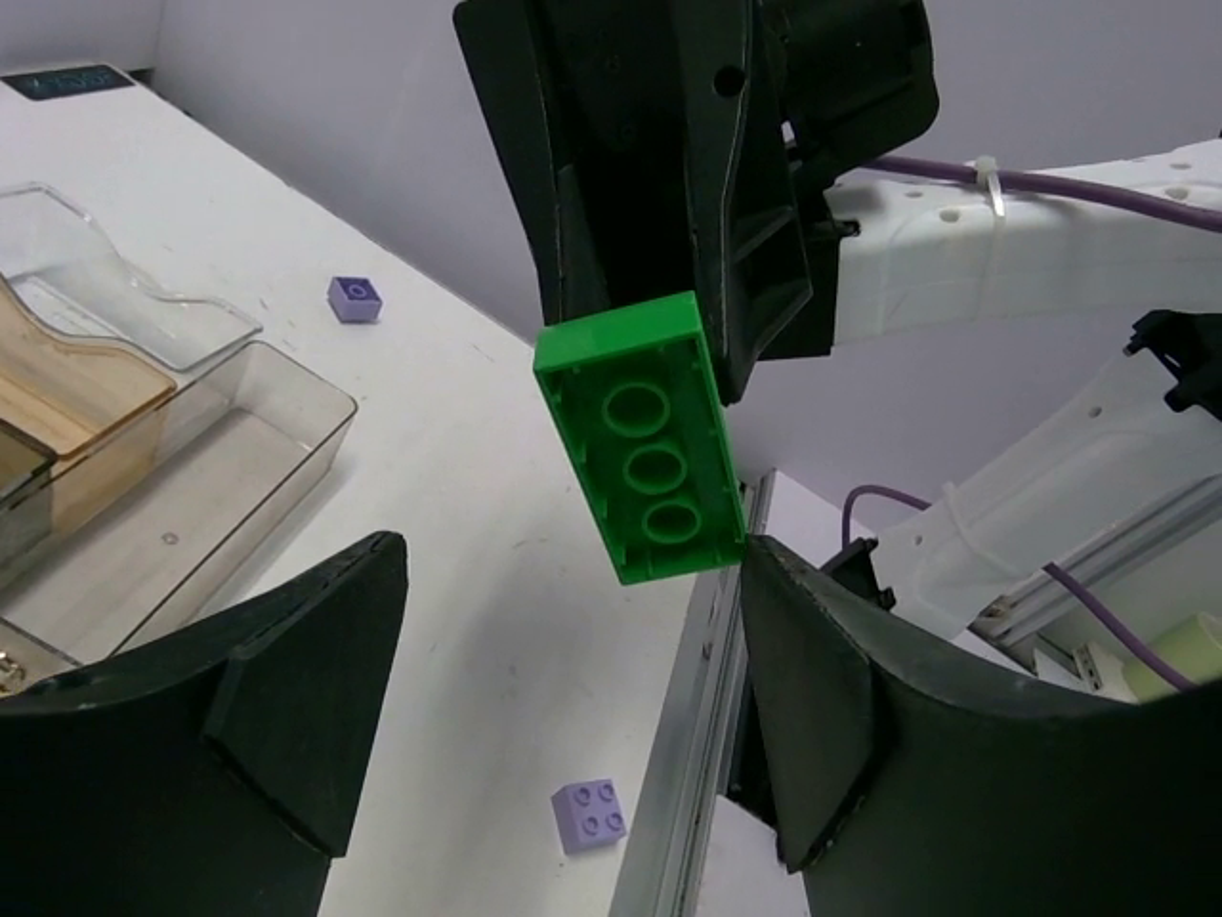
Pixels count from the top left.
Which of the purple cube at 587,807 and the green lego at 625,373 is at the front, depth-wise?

The green lego

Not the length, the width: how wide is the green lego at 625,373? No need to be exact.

3 cm

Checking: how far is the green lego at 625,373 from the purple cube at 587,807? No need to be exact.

35 cm

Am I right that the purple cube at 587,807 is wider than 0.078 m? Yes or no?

No

